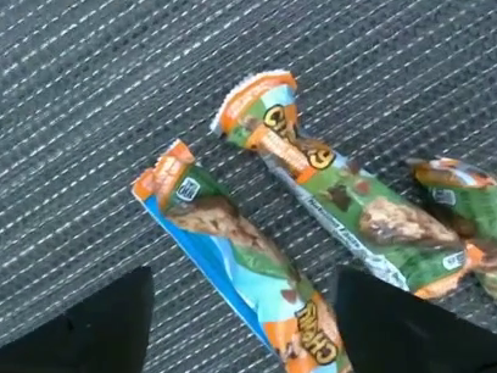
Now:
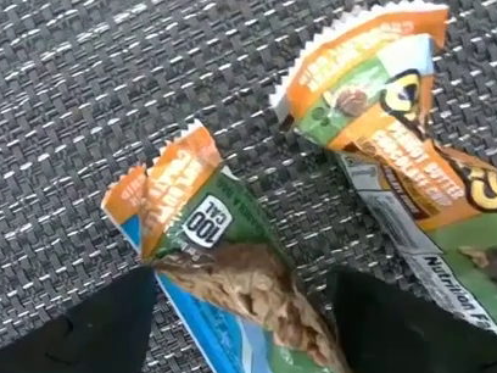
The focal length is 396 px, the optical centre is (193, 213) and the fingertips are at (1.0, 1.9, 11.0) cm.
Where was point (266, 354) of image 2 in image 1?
[232, 254]
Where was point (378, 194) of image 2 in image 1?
[276, 169]
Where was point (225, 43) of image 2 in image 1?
[187, 96]
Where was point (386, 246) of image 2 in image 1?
[294, 200]
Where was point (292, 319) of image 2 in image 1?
[240, 231]
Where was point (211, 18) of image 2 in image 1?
[177, 84]
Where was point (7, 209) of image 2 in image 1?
[74, 203]
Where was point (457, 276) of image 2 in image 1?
[324, 208]
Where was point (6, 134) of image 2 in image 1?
[70, 161]
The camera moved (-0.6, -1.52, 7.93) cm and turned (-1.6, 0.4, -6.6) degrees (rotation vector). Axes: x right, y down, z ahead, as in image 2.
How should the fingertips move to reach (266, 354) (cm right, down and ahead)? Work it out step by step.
In image 1: (232, 254)
Lens distortion: small
Without the rotation = (232, 254) rotated by (1.6, -0.4, 6.6) degrees = (225, 247)
Shift in y = 247 - 354 = -107 px
Pixels from centre = 247 - 213 = 34 px
Depth = (focal length * move down - pixels from centre * move ahead) / shift = (396 * (-1.52) - 34 * 7.93) / (-107) = (-601.92 - 269.62) / (-107) = -871.54 / (-107) = 8.1 cm
Right of the camera = (x - centre x) * depth / focal length = (266 - 193) * 8.1 / 396 = 1.5 cm
Down from the camera = (y - centre y) * depth / focal length = (354 - 213) * 8.1 / 396 = 2.9 cm
Offset = (right, down, depth) - fingertips = (1.5, 2.9, 8.1) - (1.0, 1.9, 11.0) = (0.5, 1.0, -2.9) cm
Between the fingers? maybe
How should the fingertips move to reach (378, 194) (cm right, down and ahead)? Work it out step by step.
In image 1: (276, 169)
Lens distortion: small
Without the rotation = (276, 169) rotated by (1.6, -0.4, 6.6) degrees = (279, 168)
Shift in x = 279 - 378 = -99 px
Pixels from centre = 279 - 193 = 86 px
Depth = (focal length * move right - pixels from centre * move ahead) / shift = (396 * (-0.6) - 86 * 7.93) / (-99) = (-237.6 - 681.98) / (-99) = -919.58 / (-99) = 9.3 cm
Right of the camera = (x - centre x) * depth / focal length = (378 - 193) * 9.3 / 396 = 4.3 cm
Down from the camera = (y - centre y) * depth / focal length = (194 - 213) * 9.3 / 396 = -0.4 cm
Offset = (right, down, depth) - fingertips = (4.3, -0.4, 9.3) - (1.0, 1.9, 11.0) = (3.3, -2.3, -1.7) cm
Between the fingers? no
